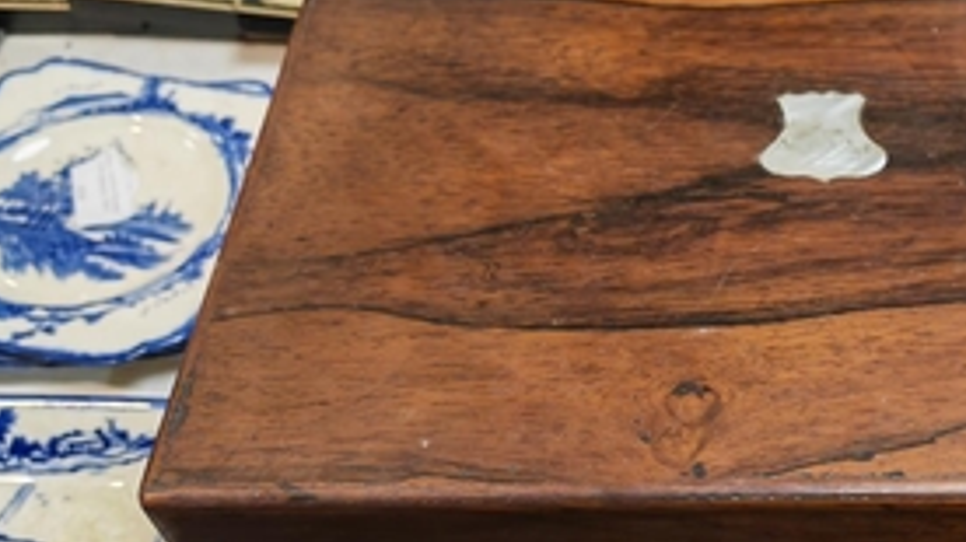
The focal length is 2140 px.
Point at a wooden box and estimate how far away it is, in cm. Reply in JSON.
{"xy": [827, 361], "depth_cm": 47.2}
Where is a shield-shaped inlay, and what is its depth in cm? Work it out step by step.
Pixel: (824, 141)
Edge pixels: (778, 138), (883, 148)
Size in pixels = sqrt((883 - 778)**2 + (148 - 138)**2) = 105 px
True size ~ 2.5 cm
Distance from the camera = focal length * true size / size in pixels = 2140 * 2.5 / 105 = 51.0 cm
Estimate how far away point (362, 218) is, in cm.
49.6
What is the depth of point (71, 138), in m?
0.625
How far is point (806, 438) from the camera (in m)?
0.460
